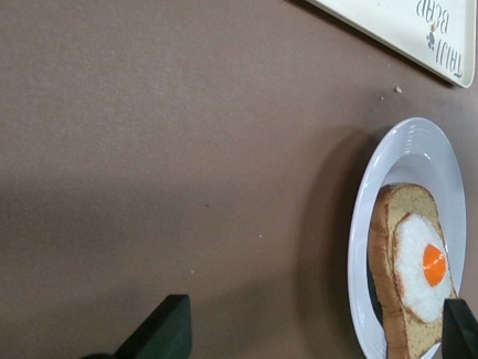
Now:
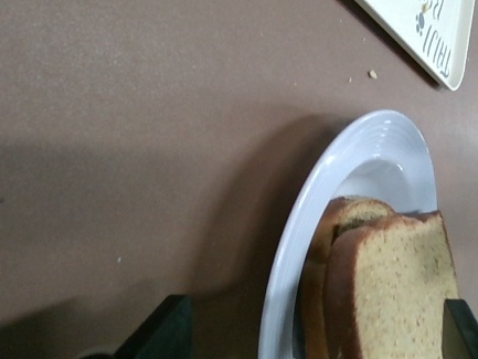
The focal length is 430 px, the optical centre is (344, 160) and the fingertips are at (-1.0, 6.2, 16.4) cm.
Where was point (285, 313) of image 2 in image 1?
[361, 265]
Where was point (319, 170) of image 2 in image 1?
[370, 170]
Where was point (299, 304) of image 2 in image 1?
[369, 261]
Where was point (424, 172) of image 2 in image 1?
[449, 160]
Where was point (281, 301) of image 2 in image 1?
[357, 259]
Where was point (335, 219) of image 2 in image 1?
[385, 200]
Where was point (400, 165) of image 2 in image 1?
[428, 156]
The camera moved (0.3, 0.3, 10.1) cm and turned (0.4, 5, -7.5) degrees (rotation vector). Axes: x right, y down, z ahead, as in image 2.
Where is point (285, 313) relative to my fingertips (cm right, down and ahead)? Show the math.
Same point in image 1: (361, 265)
Lens distortion: small
Corrected for the turn = (361, 265) rotated by (-0.4, -5, 7.5) degrees = (309, 267)
Shift in y = 267 - 313 = -46 px
Pixels from centre = 267 - 160 = 107 px
Depth = (focal length * move down - pixels from centre * move ahead) / shift = (430 * 0.3 - 107 * 10.1) / (-46) = (129 - 1080.7) / (-46) = -951.7 / (-46) = 20.7 cm
Right of the camera = (x - centre x) * depth / focal length = (285 - 344) * 20.7 / 430 = -2.8 cm
Down from the camera = (y - centre y) * depth / focal length = (313 - 160) * 20.7 / 430 = 7.4 cm
Offset = (right, down, depth) - fingertips = (-2.8, 7.4, 20.7) - (-1.0, 6.2, 16.4) = (-1.8, 1.2, 4.3) cm
Between the fingers? no
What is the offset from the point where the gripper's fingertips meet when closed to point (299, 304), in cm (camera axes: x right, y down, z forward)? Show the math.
Same point in image 1: (369, 261)
Lens distortion: small
Corrected for the turn = (369, 261) rotated by (-0.4, -5, 7.5) degrees = (318, 264)
Shift in y = 264 - 304 = -40 px
Pixels from centre = 264 - 160 = 104 px
Depth = (focal length * move down - pixels from centre * move ahead) / shift = (430 * 0.3 - 104 * 10.1) / (-40) = (129 - 1050.4) / (-40) = -921.4 / (-40) = 23.0 cm
Right of the camera = (x - centre x) * depth / focal length = (299 - 344) * 23.0 / 430 = -2.4 cm
Down from the camera = (y - centre y) * depth / focal length = (304 - 160) * 23.0 / 430 = 7.7 cm
Offset = (right, down, depth) - fingertips = (-2.4, 7.7, 23.0) - (-1.0, 6.2, 16.4) = (-1.4, 1.5, 6.6) cm
Between the fingers? no
